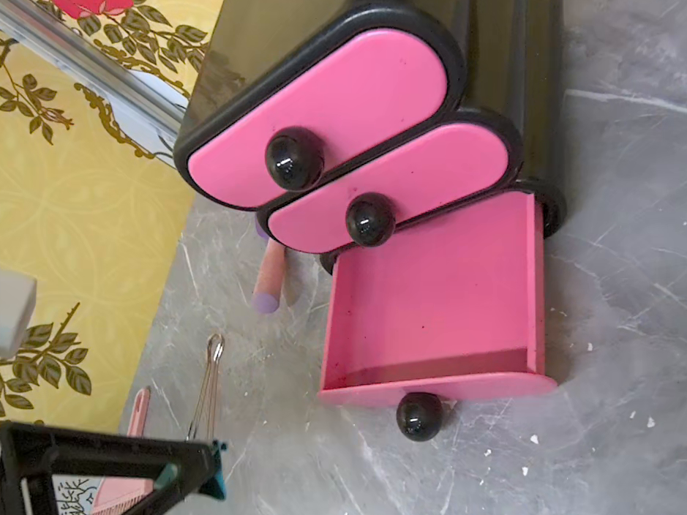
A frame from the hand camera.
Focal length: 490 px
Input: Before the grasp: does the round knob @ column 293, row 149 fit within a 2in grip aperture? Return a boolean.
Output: True
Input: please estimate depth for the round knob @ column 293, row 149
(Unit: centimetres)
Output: 25.3
